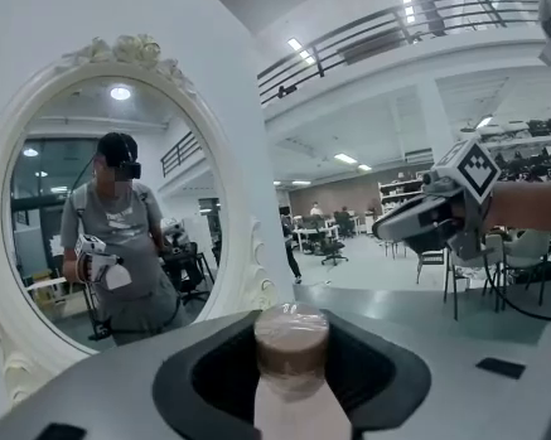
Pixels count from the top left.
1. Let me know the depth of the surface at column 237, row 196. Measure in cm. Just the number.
49.0
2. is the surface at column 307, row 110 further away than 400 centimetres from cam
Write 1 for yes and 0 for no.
0
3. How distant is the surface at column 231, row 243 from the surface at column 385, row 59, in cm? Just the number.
238.7
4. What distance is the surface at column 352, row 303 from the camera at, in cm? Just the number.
214.9
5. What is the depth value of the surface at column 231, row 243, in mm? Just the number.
458
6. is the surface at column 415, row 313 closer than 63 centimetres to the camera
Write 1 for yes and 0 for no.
0
